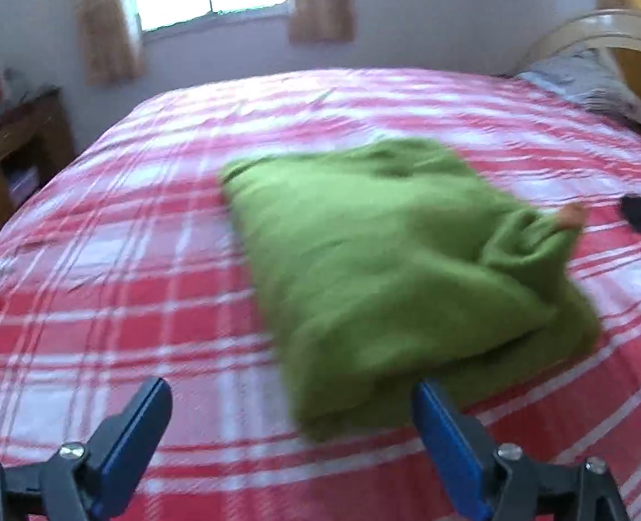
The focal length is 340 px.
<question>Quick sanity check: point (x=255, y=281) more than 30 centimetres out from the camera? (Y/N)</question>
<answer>N</answer>
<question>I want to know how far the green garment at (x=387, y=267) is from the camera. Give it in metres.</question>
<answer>Maybe 0.169 metres.</answer>
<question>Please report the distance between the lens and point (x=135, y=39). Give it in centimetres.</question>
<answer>149.8 centimetres from the camera.</answer>
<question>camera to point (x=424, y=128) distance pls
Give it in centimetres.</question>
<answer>Maybe 52.6 centimetres.</answer>
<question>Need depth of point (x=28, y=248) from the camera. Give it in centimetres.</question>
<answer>About 28.8 centimetres from the camera.</answer>
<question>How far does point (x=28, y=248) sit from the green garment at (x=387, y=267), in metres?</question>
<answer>0.387 metres</answer>
